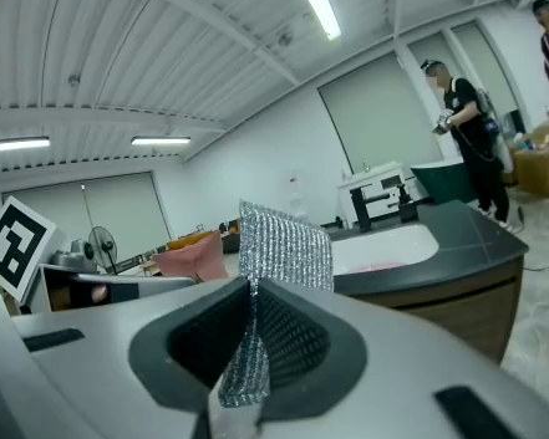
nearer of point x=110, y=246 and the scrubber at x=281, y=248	scrubber at x=281, y=248
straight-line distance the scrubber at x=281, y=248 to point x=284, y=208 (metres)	3.72
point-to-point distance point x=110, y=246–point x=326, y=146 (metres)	4.27
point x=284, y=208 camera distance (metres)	3.83
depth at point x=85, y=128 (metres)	1.80
